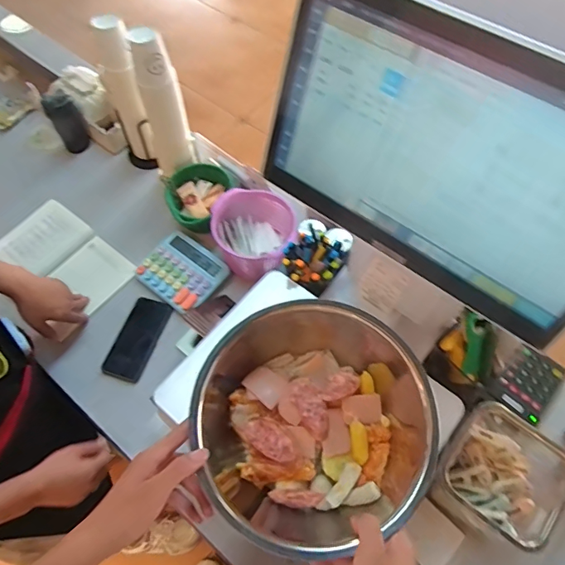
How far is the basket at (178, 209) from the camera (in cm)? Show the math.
Edge pixels: (215, 165), (183, 227)
True size across the view ≈ 14.7 cm
Size in pixels = sqrt((215 - 183)^2 + (227 - 165)^2) = 70 px
Focal length ≈ 480 px
Depth = focal length * true size / size in pixels = 480 * 14.7 / 70 = 100.8 cm
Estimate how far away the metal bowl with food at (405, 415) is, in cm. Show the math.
Edge pixels: (313, 299), (313, 561)
True size across the view ≈ 31.3 cm
Size in pixels = 561 - 299 = 262 px
Depth = focal length * true size / size in pixels = 480 * 31.3 / 262 = 57.3 cm
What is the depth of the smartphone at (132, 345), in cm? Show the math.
Edge pixels: (156, 300), (117, 379)
True size across the view ≈ 16.9 cm
Size in pixels = sqrt((156 - 117)^2 + (379 - 300)^2) = 88 px
Depth = focal length * true size / size in pixels = 480 * 16.9 / 88 = 92.2 cm
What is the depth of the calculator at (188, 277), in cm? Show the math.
Edge pixels: (154, 247), (211, 295)
True size across the view ≈ 15.0 cm
Size in pixels = sqrt((211 - 154)^2 + (295 - 247)^2) = 75 px
Depth = focal length * true size / size in pixels = 480 * 15.0 / 75 = 96.0 cm
